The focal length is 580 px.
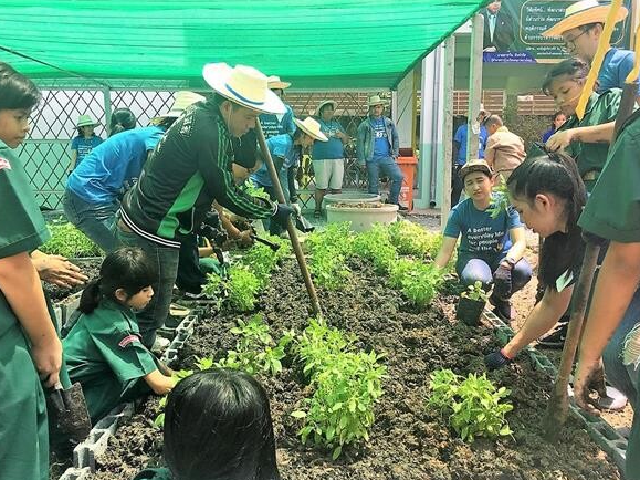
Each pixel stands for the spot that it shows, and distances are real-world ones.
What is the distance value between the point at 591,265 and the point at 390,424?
1.02 meters

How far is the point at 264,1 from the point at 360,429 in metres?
3.38

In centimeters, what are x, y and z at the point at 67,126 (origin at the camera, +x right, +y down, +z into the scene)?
(-530, -238, 1218)

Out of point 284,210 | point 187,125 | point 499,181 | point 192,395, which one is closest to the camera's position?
point 192,395

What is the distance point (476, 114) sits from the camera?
560cm

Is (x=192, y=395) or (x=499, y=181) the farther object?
(x=499, y=181)

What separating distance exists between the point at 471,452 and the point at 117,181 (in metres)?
2.87

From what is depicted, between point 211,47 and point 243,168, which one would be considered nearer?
point 243,168

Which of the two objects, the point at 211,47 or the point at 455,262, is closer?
the point at 455,262

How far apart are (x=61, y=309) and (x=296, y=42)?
3641 millimetres

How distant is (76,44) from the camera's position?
6076 millimetres

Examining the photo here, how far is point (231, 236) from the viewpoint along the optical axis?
4.58 m

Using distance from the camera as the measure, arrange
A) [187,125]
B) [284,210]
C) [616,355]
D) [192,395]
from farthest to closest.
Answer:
[284,210] → [187,125] → [616,355] → [192,395]

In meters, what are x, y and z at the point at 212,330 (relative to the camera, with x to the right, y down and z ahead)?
(-0.66, 0.56, 3.58)

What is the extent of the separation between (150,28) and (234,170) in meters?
1.99

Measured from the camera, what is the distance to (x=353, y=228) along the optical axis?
701cm

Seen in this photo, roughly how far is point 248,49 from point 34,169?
7.43 m

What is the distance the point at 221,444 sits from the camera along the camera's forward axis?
3.89 feet

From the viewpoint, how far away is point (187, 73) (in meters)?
8.07

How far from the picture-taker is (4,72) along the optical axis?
176 cm

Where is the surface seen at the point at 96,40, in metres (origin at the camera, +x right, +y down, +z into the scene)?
(-2.24, -2.01, 5.83)

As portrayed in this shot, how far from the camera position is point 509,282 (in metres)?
3.77

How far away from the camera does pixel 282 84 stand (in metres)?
6.52
